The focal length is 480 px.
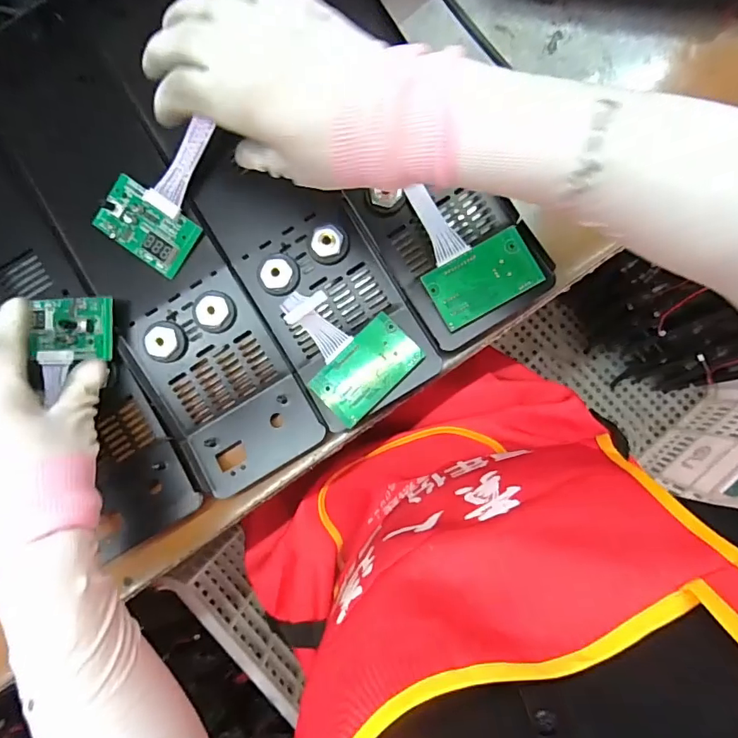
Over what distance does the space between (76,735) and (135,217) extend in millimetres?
324

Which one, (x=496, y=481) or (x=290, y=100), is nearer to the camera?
(x=290, y=100)

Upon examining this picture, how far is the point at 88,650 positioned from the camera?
26.6cm

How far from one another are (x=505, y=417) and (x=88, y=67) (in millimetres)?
447

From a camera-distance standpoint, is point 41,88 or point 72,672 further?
point 41,88

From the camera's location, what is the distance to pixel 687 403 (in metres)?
1.121

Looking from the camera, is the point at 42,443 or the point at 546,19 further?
the point at 546,19

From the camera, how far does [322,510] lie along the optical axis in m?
0.467

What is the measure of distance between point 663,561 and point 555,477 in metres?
0.096

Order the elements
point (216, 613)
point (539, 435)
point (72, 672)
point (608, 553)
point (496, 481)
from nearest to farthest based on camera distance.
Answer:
1. point (608, 553)
2. point (72, 672)
3. point (496, 481)
4. point (539, 435)
5. point (216, 613)

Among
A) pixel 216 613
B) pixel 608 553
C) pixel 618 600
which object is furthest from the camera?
pixel 216 613

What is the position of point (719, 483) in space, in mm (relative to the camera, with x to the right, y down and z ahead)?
(620, 203, 840)

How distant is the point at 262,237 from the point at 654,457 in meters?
1.049

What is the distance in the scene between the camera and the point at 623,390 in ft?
3.644

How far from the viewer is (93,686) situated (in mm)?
264

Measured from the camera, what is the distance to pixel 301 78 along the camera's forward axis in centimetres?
22.1

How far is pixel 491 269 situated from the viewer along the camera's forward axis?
33.3 centimetres

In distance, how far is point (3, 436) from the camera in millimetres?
278

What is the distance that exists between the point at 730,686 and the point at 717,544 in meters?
0.066

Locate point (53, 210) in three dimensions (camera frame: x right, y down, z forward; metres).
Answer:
(-0.238, -0.120, 0.359)

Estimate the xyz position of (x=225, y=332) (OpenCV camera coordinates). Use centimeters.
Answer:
(-10.7, -2.7, 35.3)

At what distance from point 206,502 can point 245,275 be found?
0.557 ft

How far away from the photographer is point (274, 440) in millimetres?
352
